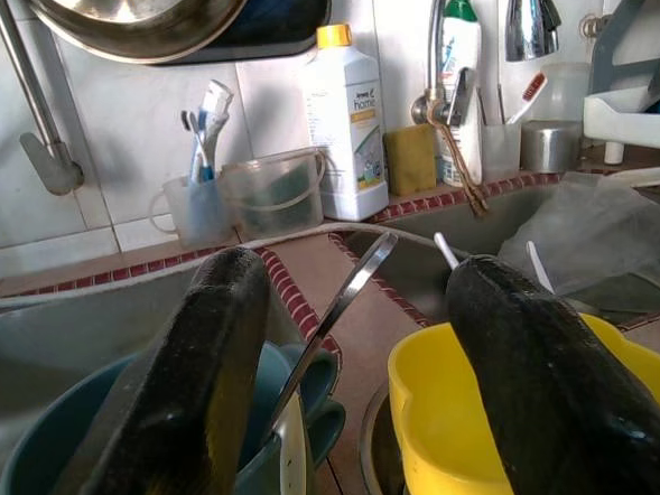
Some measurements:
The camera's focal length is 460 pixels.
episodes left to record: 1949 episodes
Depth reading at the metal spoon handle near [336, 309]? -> 13.0 cm
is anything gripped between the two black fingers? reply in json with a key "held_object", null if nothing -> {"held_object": null}
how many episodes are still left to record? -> 1949 episodes
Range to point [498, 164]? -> 65.4 cm
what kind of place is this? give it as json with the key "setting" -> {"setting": "kitchen sink area"}
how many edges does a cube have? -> 12 edges
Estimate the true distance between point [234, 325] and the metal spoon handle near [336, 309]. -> 6.4 cm
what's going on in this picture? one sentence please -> two black gripper fingers reach over a yellow container and some teal dishware by a kitchen sink, with a white bottle, a sponge and other bits along the tiled wall.
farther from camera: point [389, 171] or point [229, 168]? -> Point [389, 171]
